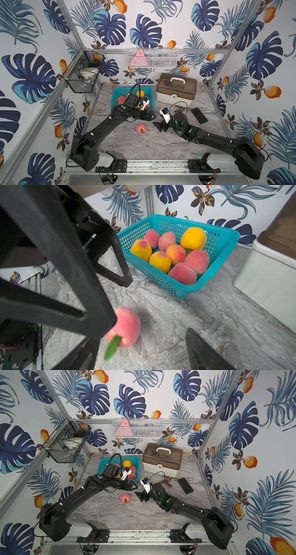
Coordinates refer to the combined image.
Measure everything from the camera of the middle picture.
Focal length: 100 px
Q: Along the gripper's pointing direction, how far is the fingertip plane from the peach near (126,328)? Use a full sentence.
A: The fingertips would come level with the peach near (126,328) after a forward move of 74 millimetres.
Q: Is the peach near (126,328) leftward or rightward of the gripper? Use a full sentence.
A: The lateral correction needed for the peach near (126,328) is to the left.
